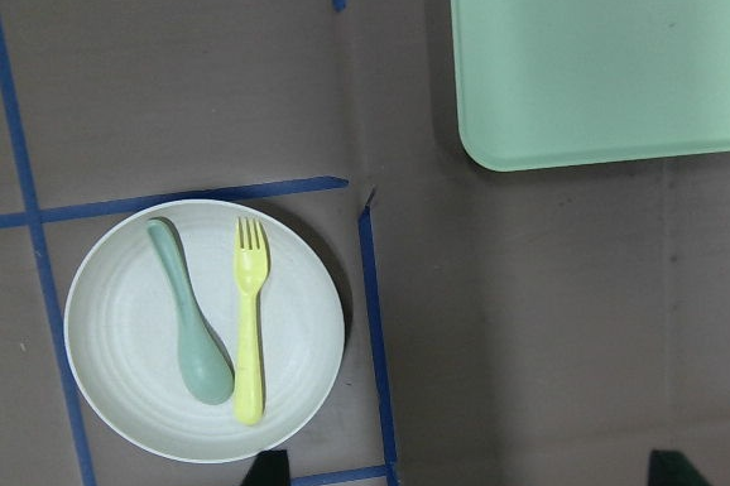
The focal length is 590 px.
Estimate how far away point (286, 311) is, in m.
0.475
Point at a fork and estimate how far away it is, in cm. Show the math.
Location: (250, 255)
Endpoints: (251, 219), (251, 424)
Span in the image = 424 − 219 = 205 px
Actual span ≈ 16.7 cm
Depth = focal length × actual span / span in the image = 590 × 16.7 / 205 = 48.1 cm
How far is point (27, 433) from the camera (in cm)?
48.0
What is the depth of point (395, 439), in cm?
50.6
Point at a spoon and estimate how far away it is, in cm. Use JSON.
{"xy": [206, 370], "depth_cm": 46.7}
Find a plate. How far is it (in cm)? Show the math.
Location: (121, 312)
Endpoints: (65, 331), (344, 331)
Span in the image = 344 − 65 = 279 px
Actual span ≈ 20.7 cm
Depth = focal length × actual span / span in the image = 590 × 20.7 / 279 = 43.8 cm
